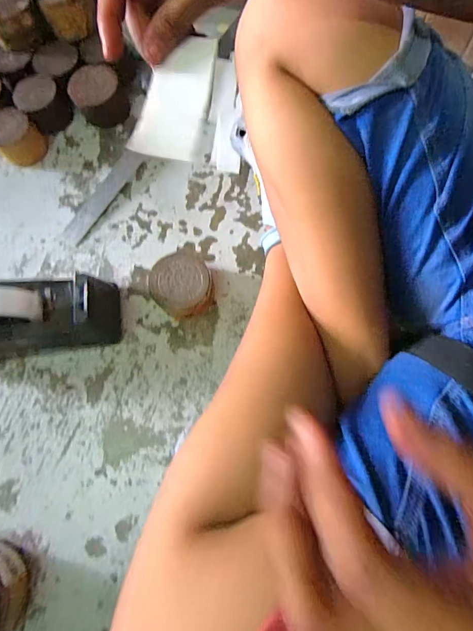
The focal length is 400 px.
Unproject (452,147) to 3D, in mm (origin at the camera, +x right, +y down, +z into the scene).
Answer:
(185, -145, 313)

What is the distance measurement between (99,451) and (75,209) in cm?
31.0

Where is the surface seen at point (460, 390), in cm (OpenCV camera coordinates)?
(17.6, 5.6, 31.1)

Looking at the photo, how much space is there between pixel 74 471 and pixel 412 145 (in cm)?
48.6

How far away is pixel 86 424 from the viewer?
0.492 meters

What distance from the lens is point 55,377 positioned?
504 millimetres

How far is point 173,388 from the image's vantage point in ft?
1.622

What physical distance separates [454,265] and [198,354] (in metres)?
0.301

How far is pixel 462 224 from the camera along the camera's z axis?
334 mm

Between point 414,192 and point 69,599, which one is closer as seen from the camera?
point 414,192

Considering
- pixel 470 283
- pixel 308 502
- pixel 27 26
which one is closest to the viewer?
pixel 308 502

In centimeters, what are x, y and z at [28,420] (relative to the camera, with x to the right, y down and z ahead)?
(-23.9, 11.4, 49.6)

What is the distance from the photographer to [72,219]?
54.2 centimetres

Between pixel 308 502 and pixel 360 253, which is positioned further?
pixel 360 253

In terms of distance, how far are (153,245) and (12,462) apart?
0.972ft

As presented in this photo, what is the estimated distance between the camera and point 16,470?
48.6 centimetres

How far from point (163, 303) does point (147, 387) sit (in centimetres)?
10.7

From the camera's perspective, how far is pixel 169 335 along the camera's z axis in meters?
0.505

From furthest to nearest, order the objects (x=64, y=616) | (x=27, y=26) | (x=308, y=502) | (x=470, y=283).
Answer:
(x=27, y=26)
(x=64, y=616)
(x=470, y=283)
(x=308, y=502)

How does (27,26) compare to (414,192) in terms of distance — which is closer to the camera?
(414,192)

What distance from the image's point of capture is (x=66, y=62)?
21.66 inches

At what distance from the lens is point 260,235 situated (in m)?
0.523

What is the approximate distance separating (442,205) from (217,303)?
0.282 metres
